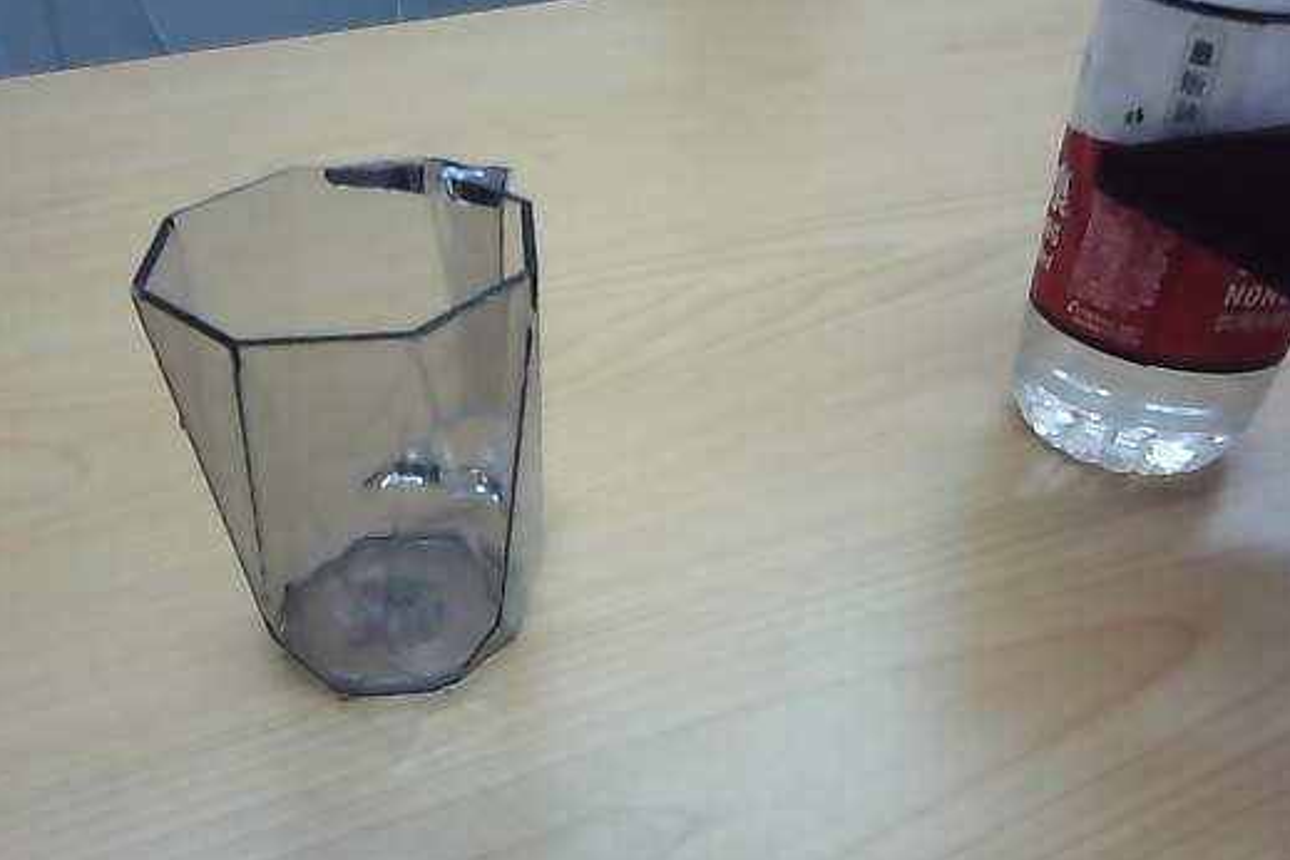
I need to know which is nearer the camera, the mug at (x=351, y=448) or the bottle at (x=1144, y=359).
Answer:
The mug is the nearer one.
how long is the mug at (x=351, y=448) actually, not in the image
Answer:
It's 12.0 cm long.
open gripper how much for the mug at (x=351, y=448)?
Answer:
About 7.0 cm across.
